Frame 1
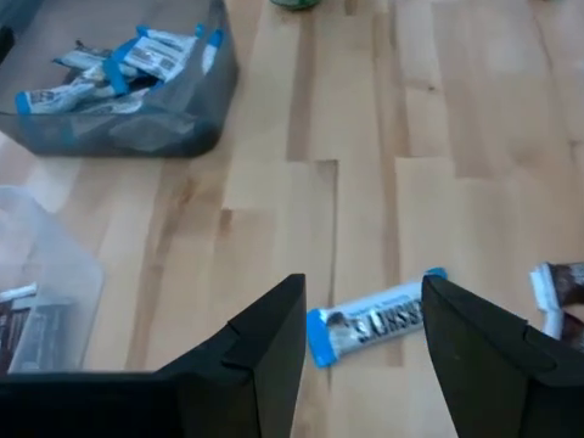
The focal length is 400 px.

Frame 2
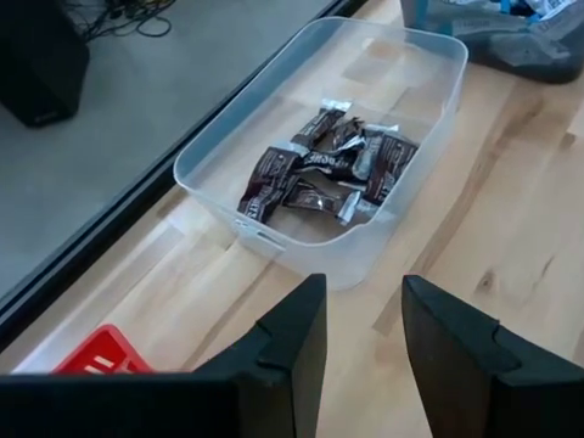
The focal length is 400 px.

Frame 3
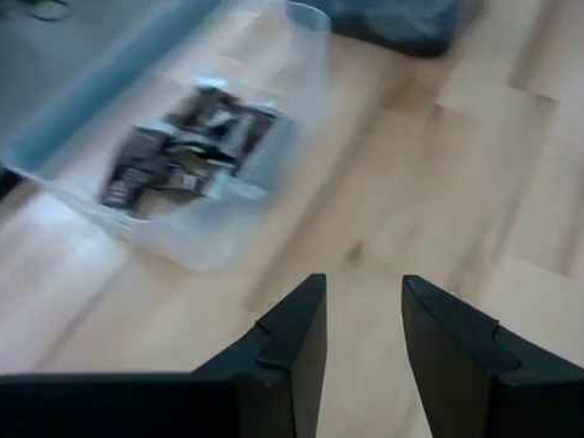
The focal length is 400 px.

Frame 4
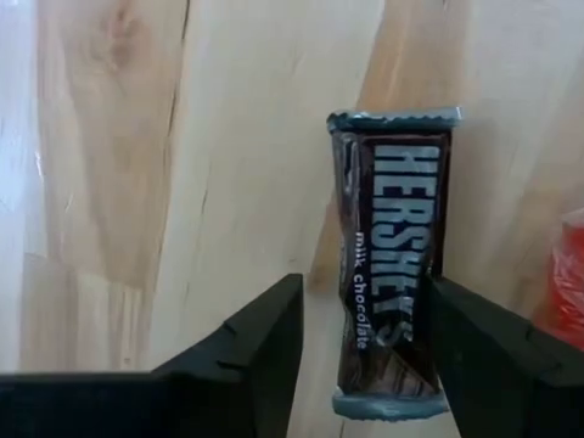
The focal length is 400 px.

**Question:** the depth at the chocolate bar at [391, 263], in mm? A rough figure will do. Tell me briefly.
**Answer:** Around 93 millimeters.

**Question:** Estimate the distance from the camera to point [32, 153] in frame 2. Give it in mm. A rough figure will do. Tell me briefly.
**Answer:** 1983 millimeters, roughly.

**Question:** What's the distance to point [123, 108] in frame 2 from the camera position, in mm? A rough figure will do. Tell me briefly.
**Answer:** Close to 2006 millimeters.

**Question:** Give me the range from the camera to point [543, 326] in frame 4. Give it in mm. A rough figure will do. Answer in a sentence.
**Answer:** That's 98 millimeters.

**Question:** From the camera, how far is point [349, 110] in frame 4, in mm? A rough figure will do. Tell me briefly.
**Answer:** Somewhere near 97 millimeters.

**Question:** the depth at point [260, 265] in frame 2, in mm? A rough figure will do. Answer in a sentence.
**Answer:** It's about 306 millimeters away.

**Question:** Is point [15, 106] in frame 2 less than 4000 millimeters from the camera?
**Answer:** yep

